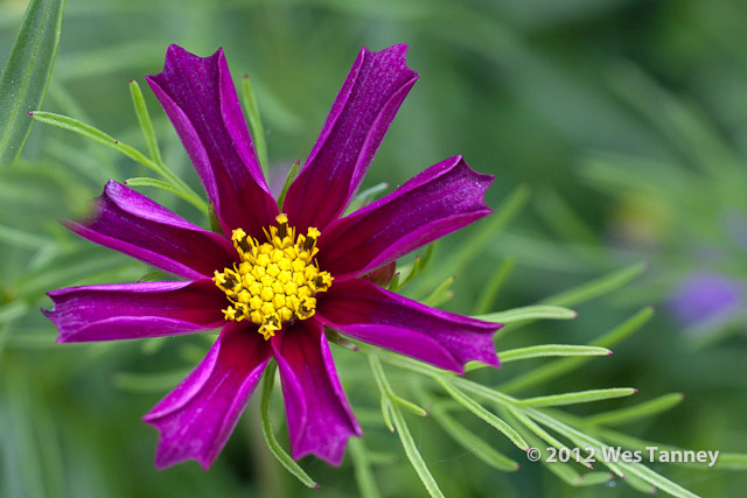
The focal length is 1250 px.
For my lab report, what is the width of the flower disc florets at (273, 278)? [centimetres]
Something like 1.6 centimeters.

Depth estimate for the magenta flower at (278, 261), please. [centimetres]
Looks like 17.8 centimeters.

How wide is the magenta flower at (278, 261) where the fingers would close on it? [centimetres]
About 5.4 centimeters, judging by the image.

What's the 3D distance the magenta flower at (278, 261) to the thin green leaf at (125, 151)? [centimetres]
Just about 2.6 centimeters.

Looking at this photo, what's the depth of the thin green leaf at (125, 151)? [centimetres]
Roughly 17.2 centimeters.

